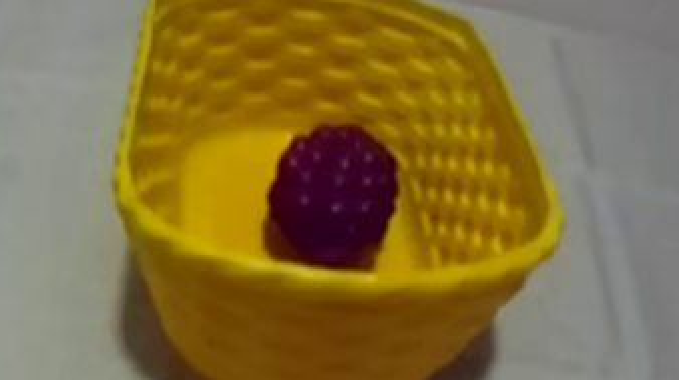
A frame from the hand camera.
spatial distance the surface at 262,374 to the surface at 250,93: 20 centimetres
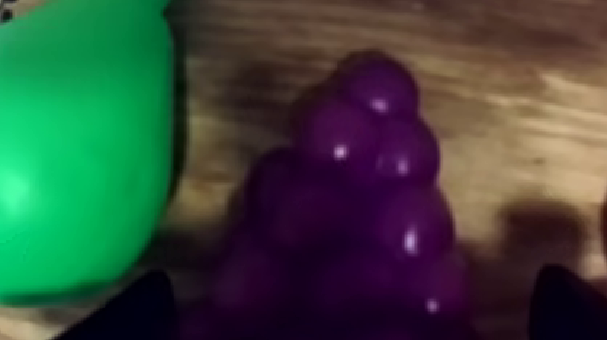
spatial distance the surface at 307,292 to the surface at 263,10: 7 centimetres
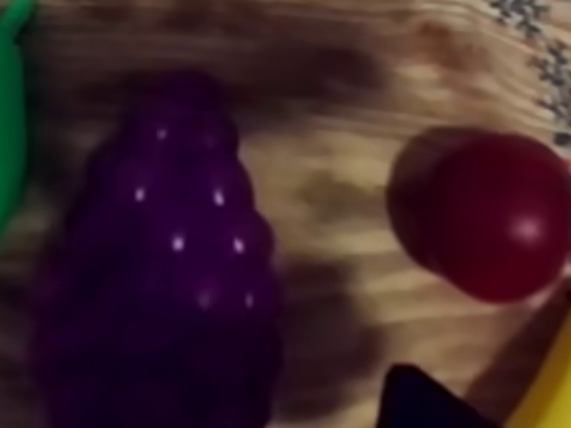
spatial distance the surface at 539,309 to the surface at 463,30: 9 centimetres
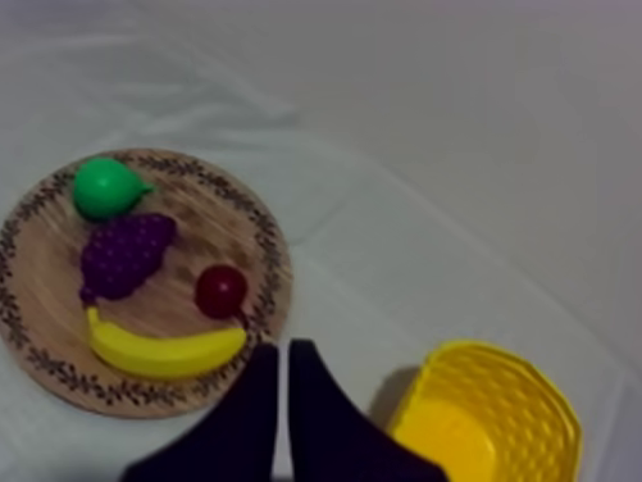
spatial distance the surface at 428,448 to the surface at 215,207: 33 centimetres
